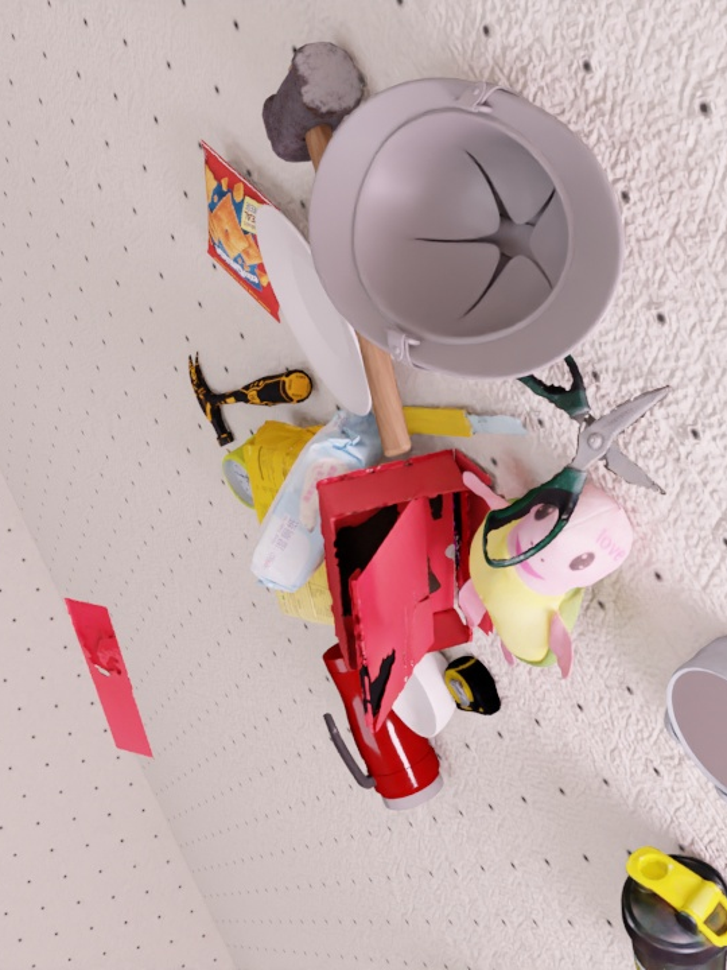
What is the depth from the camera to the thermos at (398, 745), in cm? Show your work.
Edge pixels: (322, 661), (442, 785)
Physical size parallel to the image plane ≈ 20.2 cm
Apparent size = √((442 − 322)² + (785 − 661)²) = 173 px
Focal length ≈ 1240 px
Depth = focal length × physical size ÷ apparent size = 1240 × 20.2 ÷ 173 = 144.8 cm
